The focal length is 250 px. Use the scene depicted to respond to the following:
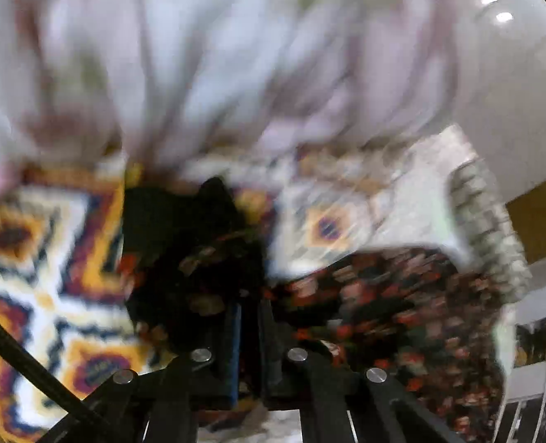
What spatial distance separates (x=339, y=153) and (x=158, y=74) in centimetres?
27.2

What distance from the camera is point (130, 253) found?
6.23 inches

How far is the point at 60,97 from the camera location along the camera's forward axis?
8.8 cm

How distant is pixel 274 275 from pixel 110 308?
0.130 metres

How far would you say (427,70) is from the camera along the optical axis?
19.2 centimetres

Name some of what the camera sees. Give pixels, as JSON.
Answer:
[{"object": "patterned rug", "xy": [25, 252]}]

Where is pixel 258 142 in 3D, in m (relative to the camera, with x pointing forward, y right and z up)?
(0.236, -0.013, 0.076)

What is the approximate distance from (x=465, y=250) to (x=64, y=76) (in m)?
0.646

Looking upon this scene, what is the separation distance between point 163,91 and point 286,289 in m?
0.172

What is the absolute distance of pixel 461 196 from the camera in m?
0.439

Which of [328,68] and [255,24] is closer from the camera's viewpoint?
[255,24]

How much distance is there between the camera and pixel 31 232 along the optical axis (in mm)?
125

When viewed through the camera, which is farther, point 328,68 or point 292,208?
point 292,208

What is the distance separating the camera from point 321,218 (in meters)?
0.259

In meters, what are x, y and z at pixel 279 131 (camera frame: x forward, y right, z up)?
(0.229, 0.007, 0.085)

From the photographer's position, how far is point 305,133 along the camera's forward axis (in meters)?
0.237

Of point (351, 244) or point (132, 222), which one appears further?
point (351, 244)

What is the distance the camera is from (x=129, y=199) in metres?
0.175
